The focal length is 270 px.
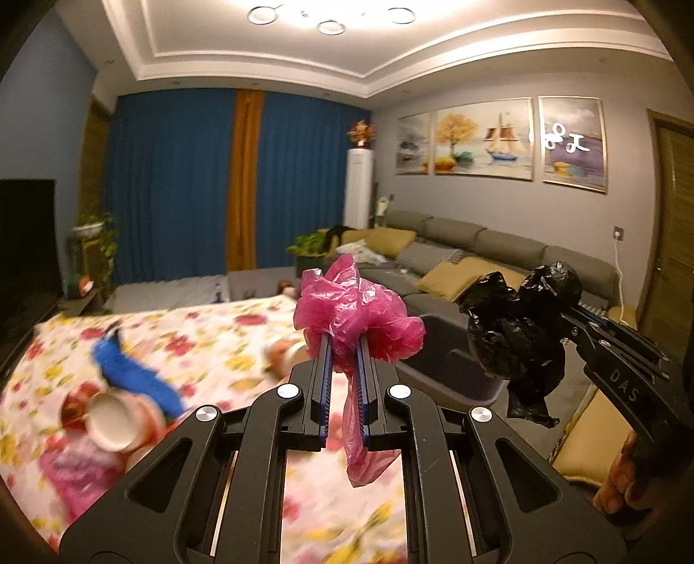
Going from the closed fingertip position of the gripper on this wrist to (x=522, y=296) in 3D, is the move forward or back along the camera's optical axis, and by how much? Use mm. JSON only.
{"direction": "forward", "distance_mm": 30}

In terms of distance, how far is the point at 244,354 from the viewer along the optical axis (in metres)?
0.43

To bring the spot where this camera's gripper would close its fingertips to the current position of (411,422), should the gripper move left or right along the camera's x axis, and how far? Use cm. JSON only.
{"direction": "right", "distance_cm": 1.9}

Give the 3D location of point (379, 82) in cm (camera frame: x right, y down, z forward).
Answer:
(42.5, -232.2, 252.1)

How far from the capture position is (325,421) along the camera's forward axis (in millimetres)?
73

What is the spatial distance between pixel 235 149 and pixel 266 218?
0.93m

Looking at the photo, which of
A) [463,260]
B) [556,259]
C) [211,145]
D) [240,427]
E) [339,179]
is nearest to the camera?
[240,427]

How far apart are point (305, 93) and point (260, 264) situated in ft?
7.39

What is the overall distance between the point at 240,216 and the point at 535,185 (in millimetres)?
3020

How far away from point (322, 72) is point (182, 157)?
1878 mm

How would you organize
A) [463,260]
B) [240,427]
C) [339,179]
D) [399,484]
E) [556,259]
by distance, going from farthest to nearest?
[339,179], [463,260], [556,259], [399,484], [240,427]

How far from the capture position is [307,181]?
316.3cm

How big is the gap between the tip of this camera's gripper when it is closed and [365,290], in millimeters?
32

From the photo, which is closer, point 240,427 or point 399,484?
point 240,427

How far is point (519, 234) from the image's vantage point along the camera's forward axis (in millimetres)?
1790

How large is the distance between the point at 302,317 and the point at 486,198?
7.871 feet

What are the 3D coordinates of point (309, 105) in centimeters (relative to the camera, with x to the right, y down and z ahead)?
(-44.6, -219.9, 286.8)

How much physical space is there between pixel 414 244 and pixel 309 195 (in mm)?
1518

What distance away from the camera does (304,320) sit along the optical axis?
5.45 inches

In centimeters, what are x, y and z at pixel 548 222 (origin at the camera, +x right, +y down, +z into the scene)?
(155.7, -41.0, 154.8)

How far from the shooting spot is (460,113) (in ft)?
6.83

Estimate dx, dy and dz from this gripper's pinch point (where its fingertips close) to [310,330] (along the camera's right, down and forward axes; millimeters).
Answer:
(-17, -7, 3)

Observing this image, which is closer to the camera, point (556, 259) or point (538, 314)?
point (538, 314)

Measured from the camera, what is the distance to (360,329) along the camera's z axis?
4.78 inches

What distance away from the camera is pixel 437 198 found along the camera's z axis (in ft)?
8.37

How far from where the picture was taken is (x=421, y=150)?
2.63 metres

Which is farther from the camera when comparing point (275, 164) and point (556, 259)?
point (275, 164)
